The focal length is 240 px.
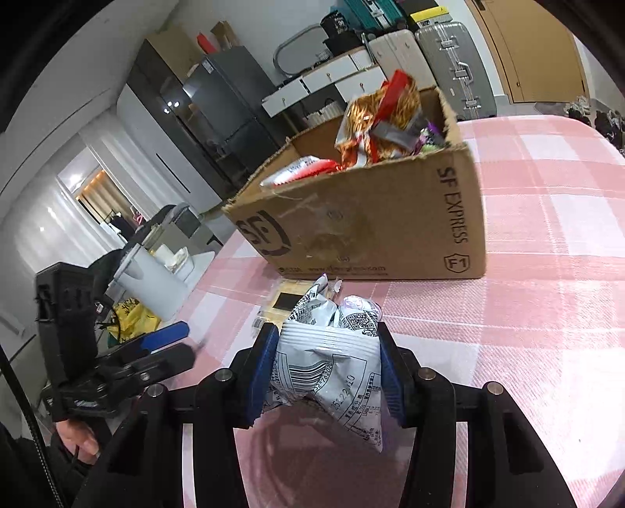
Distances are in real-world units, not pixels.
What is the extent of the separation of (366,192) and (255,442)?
0.210 meters

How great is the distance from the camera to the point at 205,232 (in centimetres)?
197.2

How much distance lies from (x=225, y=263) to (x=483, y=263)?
41.3 centimetres

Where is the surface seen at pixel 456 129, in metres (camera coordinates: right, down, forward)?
(0.074, -0.077, 0.101)

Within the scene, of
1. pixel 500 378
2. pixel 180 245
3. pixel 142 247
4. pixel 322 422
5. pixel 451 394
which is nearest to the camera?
pixel 451 394

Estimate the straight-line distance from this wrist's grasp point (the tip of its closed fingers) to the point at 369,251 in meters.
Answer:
0.076

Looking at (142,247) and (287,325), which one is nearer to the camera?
(287,325)

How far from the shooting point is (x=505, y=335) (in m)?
0.121

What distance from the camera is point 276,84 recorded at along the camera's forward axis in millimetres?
1939

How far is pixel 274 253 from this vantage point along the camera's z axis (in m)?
0.234

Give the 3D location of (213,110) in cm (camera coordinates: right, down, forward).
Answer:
(-116.0, -169.5, 194.4)

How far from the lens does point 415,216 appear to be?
0.441 ft

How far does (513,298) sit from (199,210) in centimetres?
400.9

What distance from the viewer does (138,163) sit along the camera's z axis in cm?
253.9

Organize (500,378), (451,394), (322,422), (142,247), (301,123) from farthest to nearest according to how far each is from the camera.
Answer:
(301,123), (142,247), (322,422), (500,378), (451,394)

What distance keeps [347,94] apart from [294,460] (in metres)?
2.050

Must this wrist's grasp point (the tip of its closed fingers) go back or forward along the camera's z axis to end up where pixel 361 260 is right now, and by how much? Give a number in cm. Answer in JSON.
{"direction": "forward", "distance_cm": 6.0}

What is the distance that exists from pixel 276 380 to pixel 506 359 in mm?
139

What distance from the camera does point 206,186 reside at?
10.193ft

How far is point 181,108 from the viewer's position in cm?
207.6

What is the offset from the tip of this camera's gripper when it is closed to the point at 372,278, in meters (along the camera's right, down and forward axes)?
(0.041, -0.029, 0.074)

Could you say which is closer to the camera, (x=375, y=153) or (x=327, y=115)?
(x=375, y=153)

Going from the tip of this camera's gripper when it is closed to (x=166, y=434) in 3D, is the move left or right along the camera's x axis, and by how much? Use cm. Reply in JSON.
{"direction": "left", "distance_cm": 4.8}

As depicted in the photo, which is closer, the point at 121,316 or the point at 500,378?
the point at 500,378

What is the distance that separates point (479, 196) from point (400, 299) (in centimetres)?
10.5

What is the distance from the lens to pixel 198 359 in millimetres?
281

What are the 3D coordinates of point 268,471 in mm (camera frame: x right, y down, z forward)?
(-43, 160, 136)
